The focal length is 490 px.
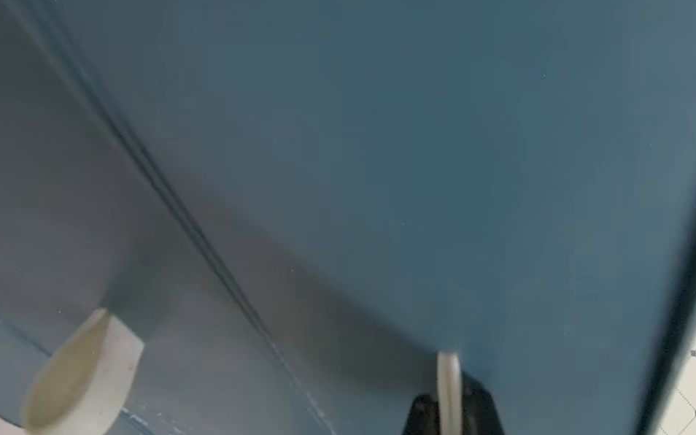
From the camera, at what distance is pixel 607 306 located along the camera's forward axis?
6.9 cm

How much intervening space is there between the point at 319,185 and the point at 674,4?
0.046 m

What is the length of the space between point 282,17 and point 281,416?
0.413ft

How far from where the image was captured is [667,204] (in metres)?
0.052

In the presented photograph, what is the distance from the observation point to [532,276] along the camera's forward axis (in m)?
0.070

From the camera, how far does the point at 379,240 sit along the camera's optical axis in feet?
0.246

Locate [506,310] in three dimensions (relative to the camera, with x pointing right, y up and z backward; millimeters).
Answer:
(26, -14, -78)

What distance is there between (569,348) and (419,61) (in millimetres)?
56

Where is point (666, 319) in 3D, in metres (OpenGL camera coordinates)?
(0.047, -0.014, -0.067)

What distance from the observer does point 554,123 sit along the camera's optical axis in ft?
0.159

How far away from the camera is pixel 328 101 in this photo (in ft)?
0.179

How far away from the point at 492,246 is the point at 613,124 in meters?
0.026

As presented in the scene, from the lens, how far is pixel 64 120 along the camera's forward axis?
68 mm

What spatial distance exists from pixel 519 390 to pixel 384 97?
67 millimetres

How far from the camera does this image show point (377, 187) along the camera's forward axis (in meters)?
0.065

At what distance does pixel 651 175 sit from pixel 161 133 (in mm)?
59

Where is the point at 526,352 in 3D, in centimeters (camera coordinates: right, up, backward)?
(3.1, -2.2, -8.4)

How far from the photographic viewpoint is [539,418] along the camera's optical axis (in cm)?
10.0
